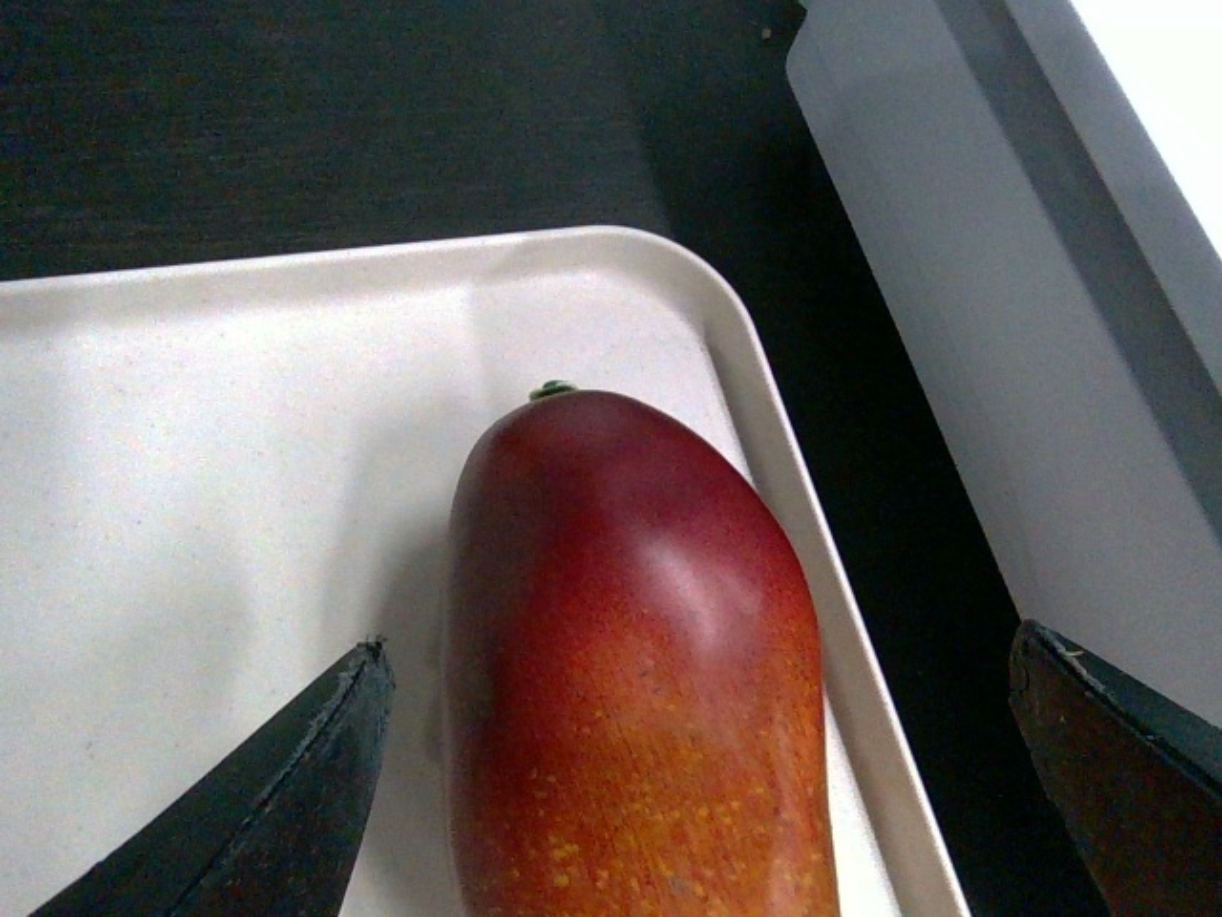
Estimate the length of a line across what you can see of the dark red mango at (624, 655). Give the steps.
Actual size ≈ 5.6 cm
Endpoints: (447, 661), (821, 649)
Size in the image = sqrt((821 - 447)^2 + (661 - 649)^2) = 374 px
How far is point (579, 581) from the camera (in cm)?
10.7
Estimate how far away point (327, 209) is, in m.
0.19
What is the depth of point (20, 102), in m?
0.19
